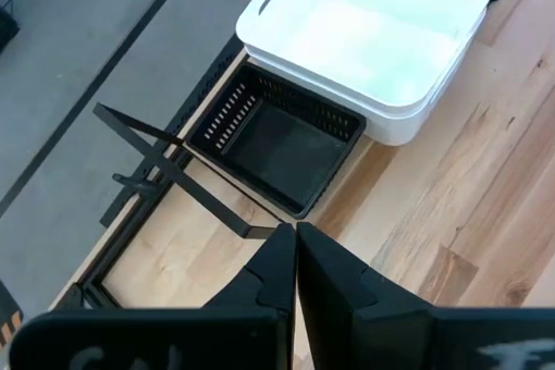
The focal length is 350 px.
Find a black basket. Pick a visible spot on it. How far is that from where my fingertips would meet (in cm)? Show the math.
Where the fingertips would meet: pixel (292, 239), depth ≈ 11.0 cm
Black basket: pixel (276, 135), depth ≈ 44.7 cm
Ahead = object depth − fingertip depth = 44.7 − 11.0 = 33.7 cm
Right of the fingertips ≈ 1.1 cm
Down from the fingertips ≈ -7.2 cm
Straight-line distance = √(ahead² + right² + down²) = √(33.7² + 1.1² + (-7.2)²) = 34.5 cm
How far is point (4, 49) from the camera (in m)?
2.210
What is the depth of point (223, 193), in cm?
46.3
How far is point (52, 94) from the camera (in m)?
1.936
